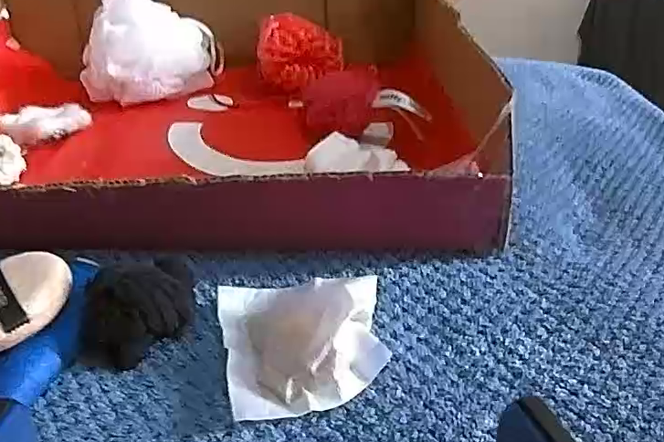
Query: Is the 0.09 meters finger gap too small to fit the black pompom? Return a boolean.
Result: false
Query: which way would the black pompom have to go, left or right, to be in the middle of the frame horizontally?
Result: right
